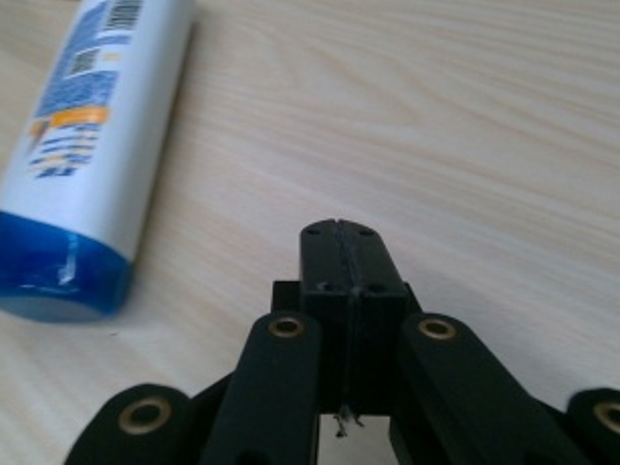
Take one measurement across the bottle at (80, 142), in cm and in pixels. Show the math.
True span ≈ 4.9 cm
Endpoints: (27, 129), (158, 162)
Span in the image = √((158 - 27)² + (162 - 129)²) = 135 px
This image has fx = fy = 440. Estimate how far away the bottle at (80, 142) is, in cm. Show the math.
Distance = focal length × true span / span in the image = 440 × 4.9 / 135 = 16.0 cm
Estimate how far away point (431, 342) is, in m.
0.066
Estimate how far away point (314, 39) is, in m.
0.210
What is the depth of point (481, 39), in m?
0.191
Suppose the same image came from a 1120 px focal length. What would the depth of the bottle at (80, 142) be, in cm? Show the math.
Distance = focal length × true span / span in the image = 1120 × 4.9 / 135 = 40.7 cm
